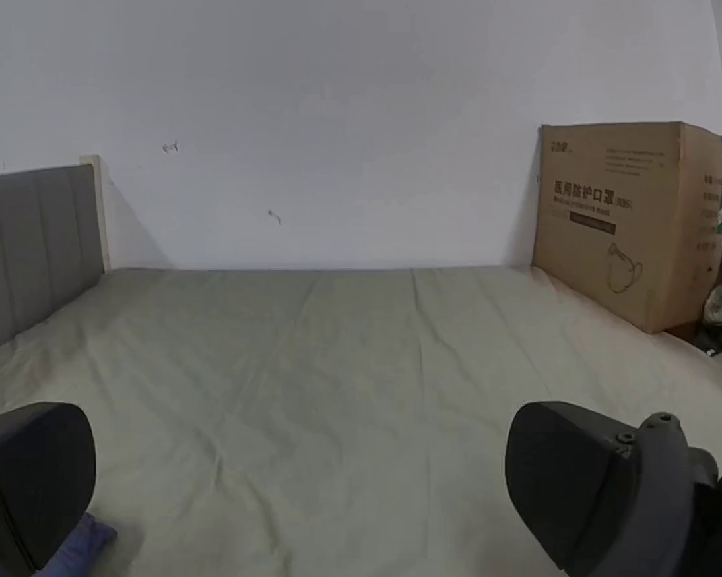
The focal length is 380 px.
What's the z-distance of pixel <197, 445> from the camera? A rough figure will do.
44 cm
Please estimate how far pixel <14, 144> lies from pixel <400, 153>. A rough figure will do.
139 cm
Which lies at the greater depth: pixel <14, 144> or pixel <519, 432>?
pixel <14, 144>
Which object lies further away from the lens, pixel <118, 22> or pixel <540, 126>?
pixel <540, 126>
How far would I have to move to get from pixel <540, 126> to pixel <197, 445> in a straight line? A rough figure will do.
135 cm
